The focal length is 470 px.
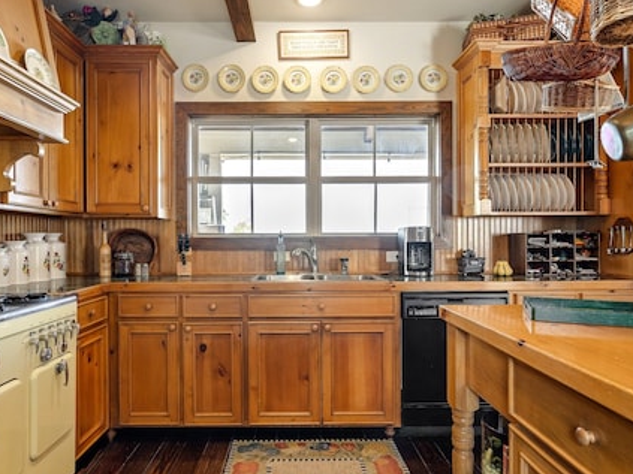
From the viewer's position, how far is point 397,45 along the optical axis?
343 cm

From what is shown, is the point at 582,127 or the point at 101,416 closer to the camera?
the point at 101,416

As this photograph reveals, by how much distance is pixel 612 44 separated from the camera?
4.11 ft

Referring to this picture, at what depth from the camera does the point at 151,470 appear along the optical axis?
239 cm

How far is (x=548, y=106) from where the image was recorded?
6.13 feet

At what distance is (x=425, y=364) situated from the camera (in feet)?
9.06

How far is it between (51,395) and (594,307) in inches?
81.6

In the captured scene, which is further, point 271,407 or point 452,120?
point 452,120

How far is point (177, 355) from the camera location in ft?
8.97

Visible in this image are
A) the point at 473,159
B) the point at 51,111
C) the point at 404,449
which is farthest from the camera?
the point at 473,159

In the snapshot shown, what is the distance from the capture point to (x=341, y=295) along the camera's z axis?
9.05 feet

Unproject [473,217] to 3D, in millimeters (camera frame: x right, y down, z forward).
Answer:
(1144, -140, 3401)

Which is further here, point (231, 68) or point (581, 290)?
point (231, 68)

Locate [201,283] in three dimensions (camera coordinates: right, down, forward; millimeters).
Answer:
(-684, 276, 2750)

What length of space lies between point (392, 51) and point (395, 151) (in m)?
0.72

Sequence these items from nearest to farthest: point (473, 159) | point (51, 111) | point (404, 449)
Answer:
point (51, 111)
point (404, 449)
point (473, 159)

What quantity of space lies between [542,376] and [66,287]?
2.31 m

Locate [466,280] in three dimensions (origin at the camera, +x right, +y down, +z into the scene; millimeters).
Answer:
(925, 270, 2882)

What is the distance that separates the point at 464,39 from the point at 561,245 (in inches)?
62.9

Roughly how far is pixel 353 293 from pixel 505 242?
4.46 feet

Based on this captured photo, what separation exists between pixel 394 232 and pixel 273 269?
3.08 ft

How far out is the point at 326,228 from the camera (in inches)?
137

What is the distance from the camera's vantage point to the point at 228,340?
2.75 meters
